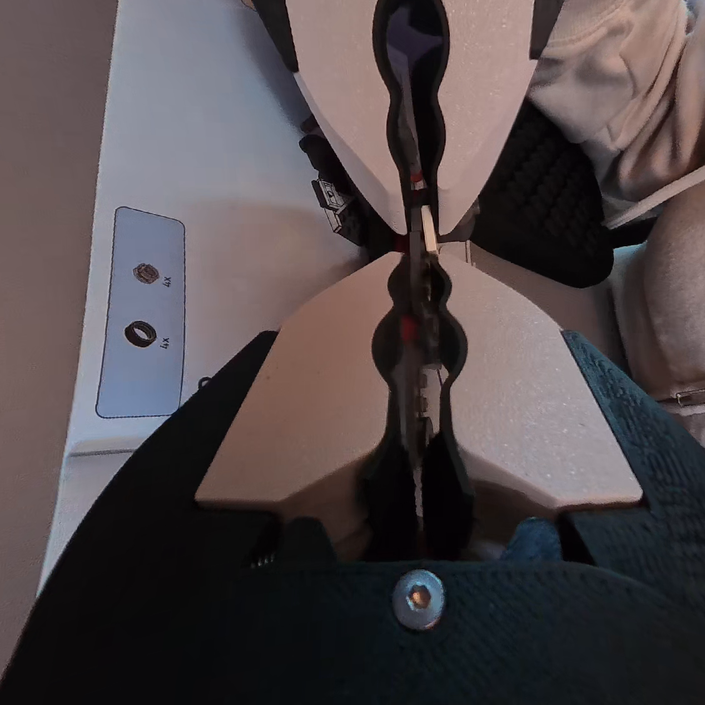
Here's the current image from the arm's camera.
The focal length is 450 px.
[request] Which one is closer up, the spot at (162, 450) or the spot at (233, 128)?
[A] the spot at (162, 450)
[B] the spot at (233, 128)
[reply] A
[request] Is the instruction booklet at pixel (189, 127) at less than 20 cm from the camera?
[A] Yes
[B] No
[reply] A
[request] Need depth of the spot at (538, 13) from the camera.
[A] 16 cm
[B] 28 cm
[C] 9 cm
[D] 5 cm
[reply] C
